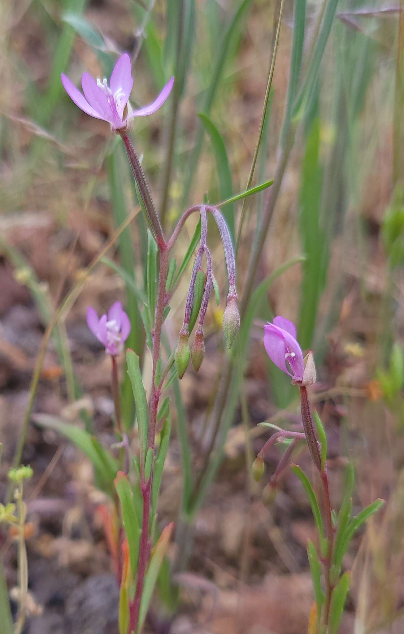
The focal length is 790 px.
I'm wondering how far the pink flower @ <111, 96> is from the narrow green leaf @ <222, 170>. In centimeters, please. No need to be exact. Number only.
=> 7
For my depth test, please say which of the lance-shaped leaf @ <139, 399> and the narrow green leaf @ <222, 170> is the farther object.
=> narrow green leaf
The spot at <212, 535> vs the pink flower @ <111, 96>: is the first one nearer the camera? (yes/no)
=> no
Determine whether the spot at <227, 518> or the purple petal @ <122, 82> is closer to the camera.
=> purple petal @ <122, 82>
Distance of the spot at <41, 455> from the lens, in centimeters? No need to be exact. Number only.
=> 27
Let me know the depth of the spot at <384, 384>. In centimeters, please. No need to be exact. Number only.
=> 25
